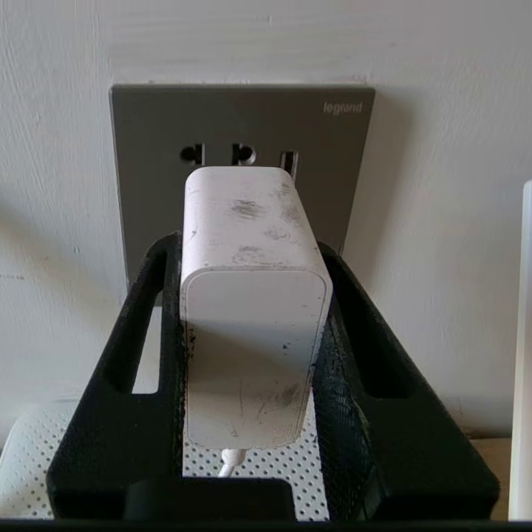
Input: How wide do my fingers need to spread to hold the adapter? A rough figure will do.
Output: 0.03 m
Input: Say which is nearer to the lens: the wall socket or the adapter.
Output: the adapter
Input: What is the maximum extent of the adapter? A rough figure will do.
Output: 0.07 m
